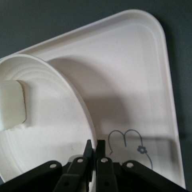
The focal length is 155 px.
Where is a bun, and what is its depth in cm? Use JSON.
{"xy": [4, 104], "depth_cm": 17.8}
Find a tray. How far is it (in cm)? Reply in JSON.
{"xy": [142, 80], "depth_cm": 15.7}
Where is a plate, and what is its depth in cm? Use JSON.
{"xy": [49, 156], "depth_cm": 20.0}
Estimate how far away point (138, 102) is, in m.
0.16
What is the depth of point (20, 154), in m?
0.22
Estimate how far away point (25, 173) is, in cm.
10.3
